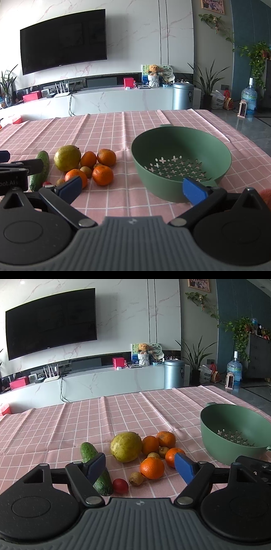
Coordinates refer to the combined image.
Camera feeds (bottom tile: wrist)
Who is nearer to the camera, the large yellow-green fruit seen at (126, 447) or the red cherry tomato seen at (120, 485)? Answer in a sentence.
The large yellow-green fruit seen at (126, 447) and the red cherry tomato seen at (120, 485) differ in depth, and the closer of them is the red cherry tomato.
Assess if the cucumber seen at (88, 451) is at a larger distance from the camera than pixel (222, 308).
no
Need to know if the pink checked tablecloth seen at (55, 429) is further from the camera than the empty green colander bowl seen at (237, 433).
yes
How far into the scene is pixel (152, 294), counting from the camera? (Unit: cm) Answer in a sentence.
The camera depth at pixel (152, 294) is 162 cm.
